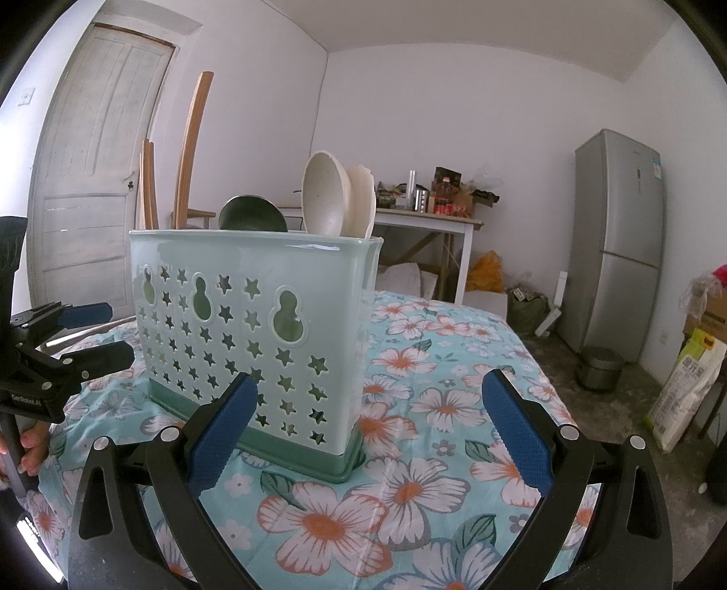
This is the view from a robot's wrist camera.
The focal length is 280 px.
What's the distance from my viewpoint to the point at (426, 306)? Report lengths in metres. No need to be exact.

roughly 0.49 metres

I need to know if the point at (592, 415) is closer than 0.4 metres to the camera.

nope

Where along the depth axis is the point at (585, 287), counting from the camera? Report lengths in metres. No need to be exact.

roughly 1.57 metres

